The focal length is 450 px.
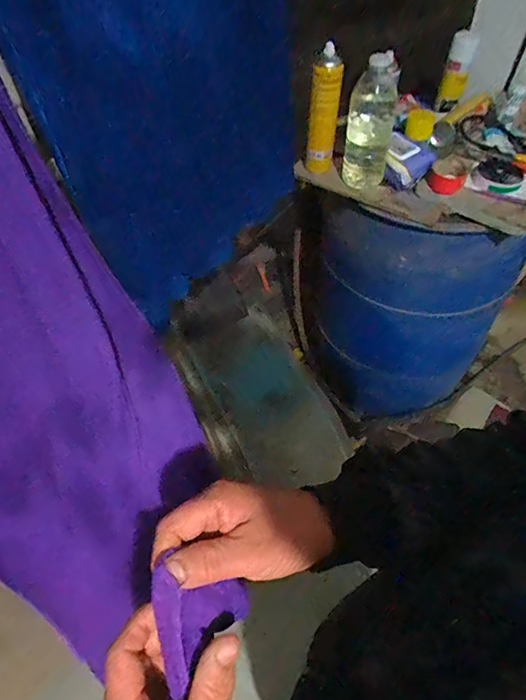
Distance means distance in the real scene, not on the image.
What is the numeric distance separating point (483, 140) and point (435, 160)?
183mm

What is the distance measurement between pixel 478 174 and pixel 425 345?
1.829 ft

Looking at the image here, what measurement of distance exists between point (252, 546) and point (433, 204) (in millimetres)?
917

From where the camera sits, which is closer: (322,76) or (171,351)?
(322,76)

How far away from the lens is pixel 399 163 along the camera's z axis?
101.2cm

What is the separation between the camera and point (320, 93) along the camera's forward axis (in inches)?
37.46

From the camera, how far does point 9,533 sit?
1.963 feet

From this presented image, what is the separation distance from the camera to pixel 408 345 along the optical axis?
56.59 inches

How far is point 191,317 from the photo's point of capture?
1440 millimetres

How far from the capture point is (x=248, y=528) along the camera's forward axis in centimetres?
30.7

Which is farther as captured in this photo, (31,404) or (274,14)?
(274,14)

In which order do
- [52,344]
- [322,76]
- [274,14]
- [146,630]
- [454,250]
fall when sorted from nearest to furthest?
[146,630]
[52,344]
[274,14]
[322,76]
[454,250]

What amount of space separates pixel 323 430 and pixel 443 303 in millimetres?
493

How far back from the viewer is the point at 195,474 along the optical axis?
0.49 meters

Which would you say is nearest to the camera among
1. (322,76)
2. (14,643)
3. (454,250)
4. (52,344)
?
(52,344)

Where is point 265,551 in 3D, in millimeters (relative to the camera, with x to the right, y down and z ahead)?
(2, 138, 305)

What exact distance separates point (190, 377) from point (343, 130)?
0.88 m

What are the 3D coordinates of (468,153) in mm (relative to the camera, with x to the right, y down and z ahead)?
(488, -468, 1061)

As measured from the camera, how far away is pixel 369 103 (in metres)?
0.92

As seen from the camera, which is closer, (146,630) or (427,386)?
(146,630)

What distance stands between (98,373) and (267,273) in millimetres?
1747

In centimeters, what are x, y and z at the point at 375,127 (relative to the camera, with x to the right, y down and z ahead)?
(23.6, -46.8, 93.7)

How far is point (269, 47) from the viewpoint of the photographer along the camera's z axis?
805mm
